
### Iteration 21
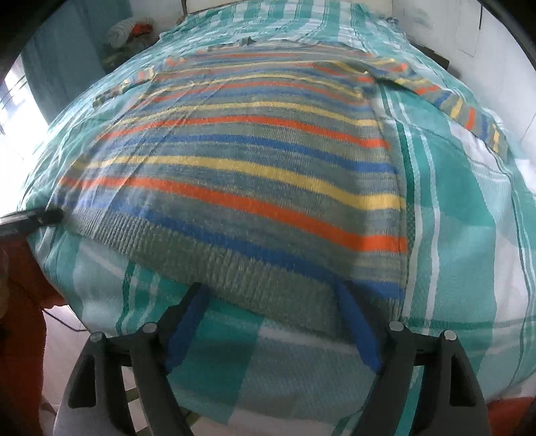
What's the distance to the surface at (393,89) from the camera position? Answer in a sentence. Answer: The range from the camera to the surface at (393,89) is 20.1 cm.
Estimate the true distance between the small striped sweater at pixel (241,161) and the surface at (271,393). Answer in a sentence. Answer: A string stretched from the small striped sweater at pixel (241,161) to the surface at (271,393) would measure 14.4 cm.
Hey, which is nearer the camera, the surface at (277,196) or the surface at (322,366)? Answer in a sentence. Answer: Weighing the surface at (277,196) against the surface at (322,366) for camera distance, the nearer is the surface at (322,366).
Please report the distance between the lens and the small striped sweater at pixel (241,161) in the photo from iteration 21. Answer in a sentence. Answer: From where the picture was taken, the small striped sweater at pixel (241,161) in the photo from iteration 21 is about 13.6 cm away.
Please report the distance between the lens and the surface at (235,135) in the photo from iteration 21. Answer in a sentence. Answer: The surface at (235,135) in the photo from iteration 21 appears at a camera distance of 14.9 cm.

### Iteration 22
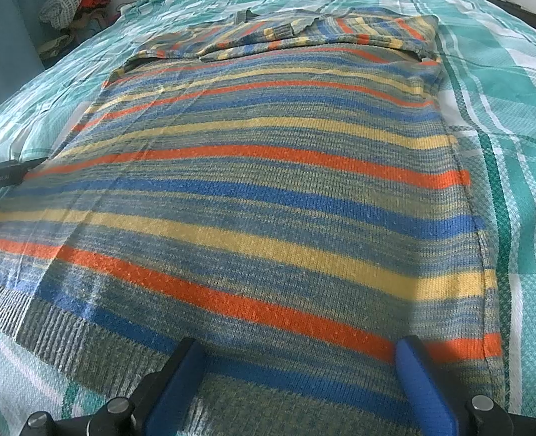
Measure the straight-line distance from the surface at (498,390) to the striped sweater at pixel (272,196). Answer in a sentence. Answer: The distance from the surface at (498,390) to the striped sweater at pixel (272,196) is 12.0 cm.

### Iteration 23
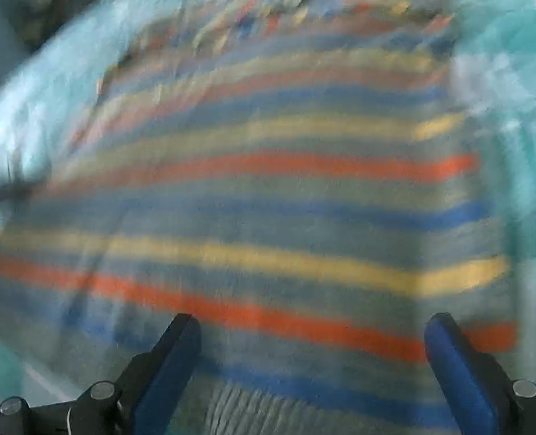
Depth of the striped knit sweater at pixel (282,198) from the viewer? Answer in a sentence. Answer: From the viewpoint of this photo, the striped knit sweater at pixel (282,198) is 16.4 cm away.
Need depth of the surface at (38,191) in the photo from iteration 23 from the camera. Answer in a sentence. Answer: Looking through the camera, the surface at (38,191) in the photo from iteration 23 is about 27.5 cm away.
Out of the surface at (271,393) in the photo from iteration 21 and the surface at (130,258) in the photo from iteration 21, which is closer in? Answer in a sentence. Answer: For the surface at (271,393) in the photo from iteration 21 versus the surface at (130,258) in the photo from iteration 21, closer to the camera is the surface at (271,393) in the photo from iteration 21.

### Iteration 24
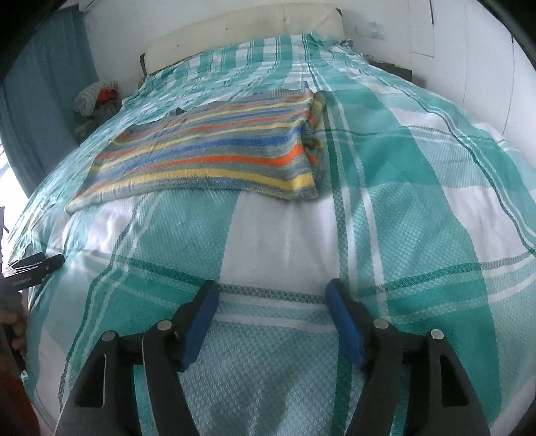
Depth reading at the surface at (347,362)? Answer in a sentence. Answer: From the viewpoint of this photo, the surface at (347,362) is 6.8 cm away.
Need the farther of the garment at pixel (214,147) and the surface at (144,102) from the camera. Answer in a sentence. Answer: Of the garment at pixel (214,147) and the surface at (144,102), the more distant from the viewpoint is the surface at (144,102).
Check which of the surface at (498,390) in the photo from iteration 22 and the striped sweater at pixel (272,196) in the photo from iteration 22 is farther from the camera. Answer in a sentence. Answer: In terms of distance to the camera, between the surface at (498,390) in the photo from iteration 22 and the striped sweater at pixel (272,196) in the photo from iteration 22 the larger belongs to the striped sweater at pixel (272,196) in the photo from iteration 22.
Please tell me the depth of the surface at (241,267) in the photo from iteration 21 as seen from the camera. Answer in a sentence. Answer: Looking through the camera, the surface at (241,267) in the photo from iteration 21 is about 10.7 cm away.
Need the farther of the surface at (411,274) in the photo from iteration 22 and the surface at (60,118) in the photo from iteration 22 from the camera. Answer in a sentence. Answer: Of the surface at (411,274) in the photo from iteration 22 and the surface at (60,118) in the photo from iteration 22, the one with the larger depth is the surface at (60,118) in the photo from iteration 22.
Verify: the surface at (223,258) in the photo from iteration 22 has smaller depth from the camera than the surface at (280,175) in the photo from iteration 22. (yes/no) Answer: Yes
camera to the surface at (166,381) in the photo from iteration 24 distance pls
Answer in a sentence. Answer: In camera coordinates, the surface at (166,381) in the photo from iteration 24 has a depth of 4.2 cm.
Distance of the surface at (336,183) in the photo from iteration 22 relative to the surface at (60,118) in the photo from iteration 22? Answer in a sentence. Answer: The real-world distance between the surface at (60,118) in the photo from iteration 22 and the surface at (336,183) in the photo from iteration 22 is approximately 37.9 cm.
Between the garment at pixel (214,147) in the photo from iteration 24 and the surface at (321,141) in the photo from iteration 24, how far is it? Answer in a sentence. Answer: Measured point to point, the surface at (321,141) in the photo from iteration 24 and the garment at pixel (214,147) in the photo from iteration 24 are 10.5 cm apart.
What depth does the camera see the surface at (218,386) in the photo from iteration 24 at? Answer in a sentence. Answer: The estimated depth of the surface at (218,386) in the photo from iteration 24 from the camera is 6.7 cm.
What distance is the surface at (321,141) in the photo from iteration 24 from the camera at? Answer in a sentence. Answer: The z-distance from the camera to the surface at (321,141) in the photo from iteration 24 is 18.3 cm.
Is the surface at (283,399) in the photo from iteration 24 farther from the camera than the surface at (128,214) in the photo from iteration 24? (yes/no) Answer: No
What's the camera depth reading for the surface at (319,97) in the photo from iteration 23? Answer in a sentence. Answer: The z-distance from the camera to the surface at (319,97) in the photo from iteration 23 is 20.2 cm.
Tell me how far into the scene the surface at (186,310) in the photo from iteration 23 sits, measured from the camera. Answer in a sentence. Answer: The z-distance from the camera to the surface at (186,310) in the photo from iteration 23 is 14.7 cm.
